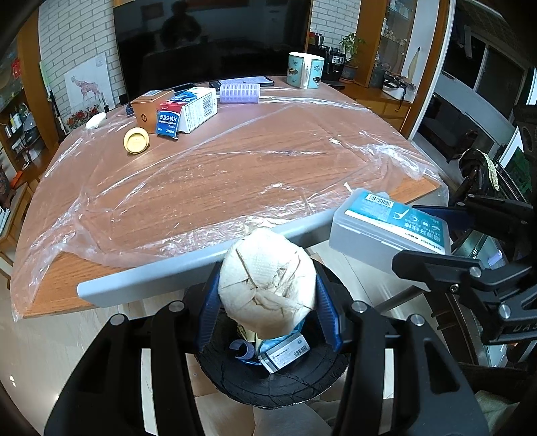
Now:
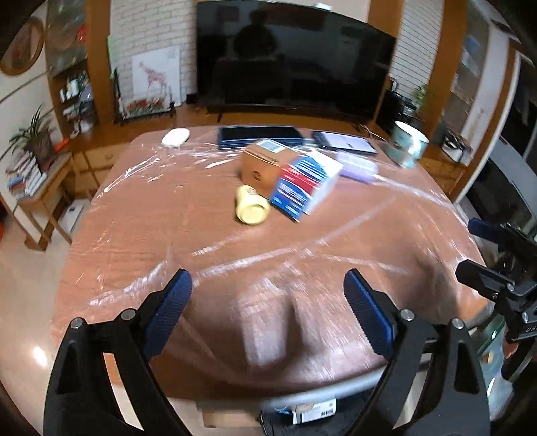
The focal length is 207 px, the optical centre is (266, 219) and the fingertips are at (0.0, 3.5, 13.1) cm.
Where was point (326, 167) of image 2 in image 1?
[198, 93]
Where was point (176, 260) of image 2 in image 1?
[85, 194]
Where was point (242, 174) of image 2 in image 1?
[137, 123]
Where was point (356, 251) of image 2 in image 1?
[232, 147]
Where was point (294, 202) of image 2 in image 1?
[170, 124]
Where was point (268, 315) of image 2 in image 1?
[142, 207]
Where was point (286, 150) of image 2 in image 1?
[164, 91]
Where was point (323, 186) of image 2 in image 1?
[192, 105]
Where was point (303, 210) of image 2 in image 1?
[178, 128]
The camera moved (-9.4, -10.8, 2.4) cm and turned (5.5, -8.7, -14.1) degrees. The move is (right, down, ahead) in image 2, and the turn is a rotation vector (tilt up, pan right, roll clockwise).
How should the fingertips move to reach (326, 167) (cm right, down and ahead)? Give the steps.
In image 1: (198, 93)
Lens distortion: too large to triangulate
Estimated depth ≈ 25.7 cm
Right of the camera ≈ 7.8 cm
Down from the camera ≈ -6.8 cm
Offset = (right, down, depth) - fingertips = (7.8, -6.8, 25.7) - (0.0, 3.5, 13.1) = (7.8, -10.3, 12.6) cm
Would the fingertips close on that exact spot? no
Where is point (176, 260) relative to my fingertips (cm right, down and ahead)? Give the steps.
In image 1: (85, 194)
Lens distortion: too large to triangulate
Estimated depth ≈ 20.1 cm
Right of the camera ≈ -9.6 cm
Down from the camera ≈ 4.3 cm
Offset = (right, down, depth) - fingertips = (-9.6, 4.3, 20.1) - (0.0, 3.5, 13.1) = (-9.6, 0.8, 7.0) cm
Would the fingertips close on that exact spot? no
